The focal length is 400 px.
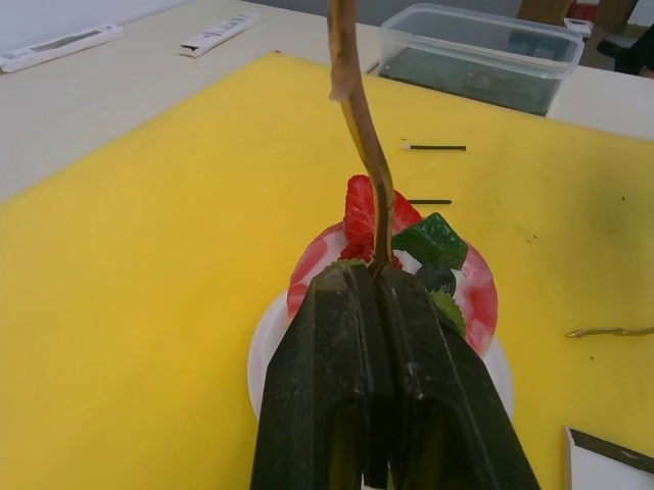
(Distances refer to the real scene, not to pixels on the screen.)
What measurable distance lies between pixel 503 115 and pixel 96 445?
0.419 metres

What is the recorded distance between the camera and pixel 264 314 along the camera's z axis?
0.224 metres

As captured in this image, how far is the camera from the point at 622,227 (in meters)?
0.289

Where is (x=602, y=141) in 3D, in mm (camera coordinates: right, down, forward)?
(258, -97, 372)

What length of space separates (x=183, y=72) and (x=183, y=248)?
321mm

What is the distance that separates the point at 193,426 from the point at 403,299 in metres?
0.149

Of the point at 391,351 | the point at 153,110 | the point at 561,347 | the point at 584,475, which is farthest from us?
the point at 153,110

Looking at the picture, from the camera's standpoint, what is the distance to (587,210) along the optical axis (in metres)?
0.301

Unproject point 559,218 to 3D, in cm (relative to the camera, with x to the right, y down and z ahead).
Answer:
(17.1, -1.9, 29.3)

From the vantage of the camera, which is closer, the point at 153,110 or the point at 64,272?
the point at 64,272

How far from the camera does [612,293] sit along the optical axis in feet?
0.802

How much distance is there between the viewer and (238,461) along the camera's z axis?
0.560ft

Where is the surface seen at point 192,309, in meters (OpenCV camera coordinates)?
(-0.074, 0.036, 0.225)

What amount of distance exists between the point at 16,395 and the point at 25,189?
0.571ft

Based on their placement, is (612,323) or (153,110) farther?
(153,110)

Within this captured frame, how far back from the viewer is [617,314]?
0.766ft

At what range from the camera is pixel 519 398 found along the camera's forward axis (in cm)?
19.5

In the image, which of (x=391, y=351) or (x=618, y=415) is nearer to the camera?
(x=391, y=351)

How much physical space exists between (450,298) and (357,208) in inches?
2.03

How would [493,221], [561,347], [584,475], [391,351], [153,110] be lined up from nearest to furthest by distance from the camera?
[391,351], [584,475], [561,347], [493,221], [153,110]

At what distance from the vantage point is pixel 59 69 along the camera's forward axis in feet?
1.587

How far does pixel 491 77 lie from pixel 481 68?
1.3cm

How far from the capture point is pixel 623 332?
0.731ft
